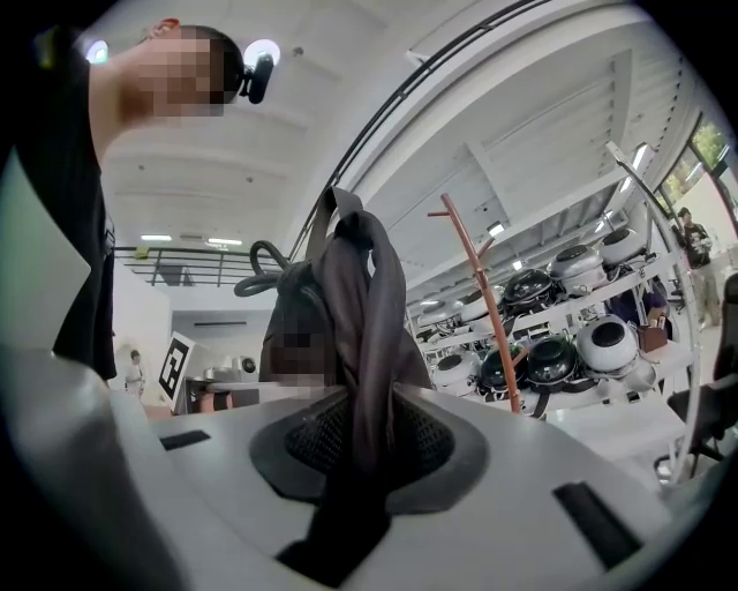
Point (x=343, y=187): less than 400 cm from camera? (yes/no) Yes
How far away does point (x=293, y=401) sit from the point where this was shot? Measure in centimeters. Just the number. 7.4
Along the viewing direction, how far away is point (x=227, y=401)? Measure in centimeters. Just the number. 11.8
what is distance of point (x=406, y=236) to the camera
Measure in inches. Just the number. 97.3
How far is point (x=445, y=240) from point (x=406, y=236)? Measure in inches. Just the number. 31.0
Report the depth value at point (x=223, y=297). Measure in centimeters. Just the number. 304.1
